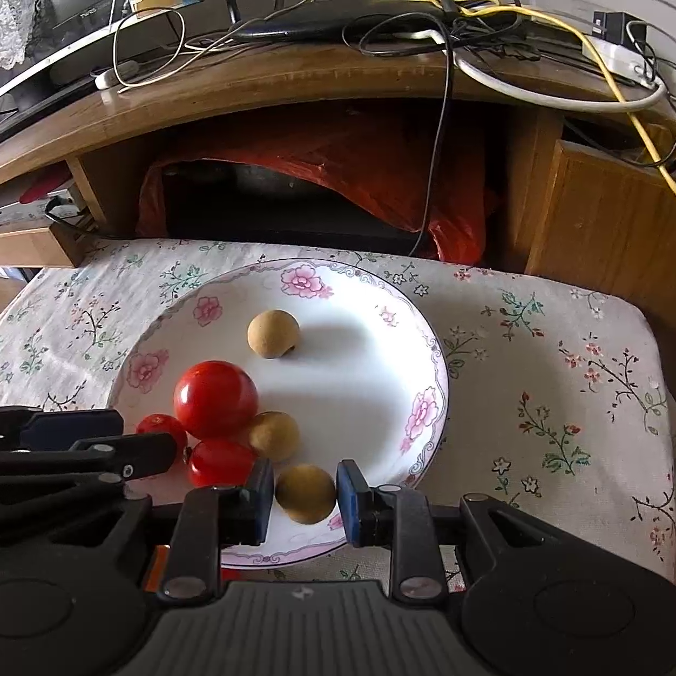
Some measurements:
> After a pan to centre the floral cloth at (558, 425) that goes twice as far as needed, on which side of centre does the floral cloth at (558, 425) end up, right or left? Answer in JSON.
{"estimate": "left"}
> Which side of the image centre has room free of the small red tomato at (218, 461), right or left? Answer in JSON.
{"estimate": "right"}
> If this picture were rotated 90 degrees counterclockwise, which of the small tan fruit at (272, 332) or the small red tomato at (218, 461) would be further left? Answer in JSON.
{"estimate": "the small tan fruit"}
